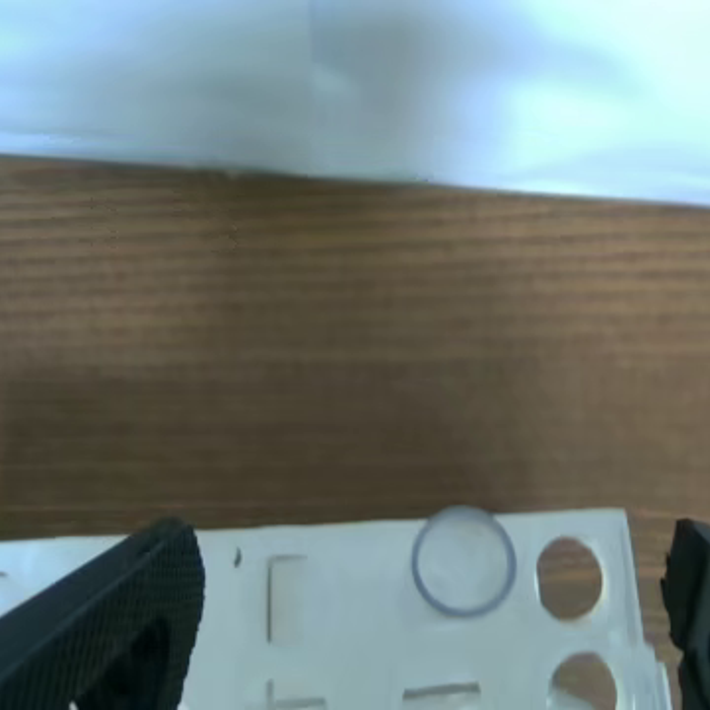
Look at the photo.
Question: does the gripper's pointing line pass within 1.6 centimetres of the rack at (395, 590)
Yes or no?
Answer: No.

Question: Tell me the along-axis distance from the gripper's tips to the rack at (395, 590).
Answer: Approx. 19 millimetres.

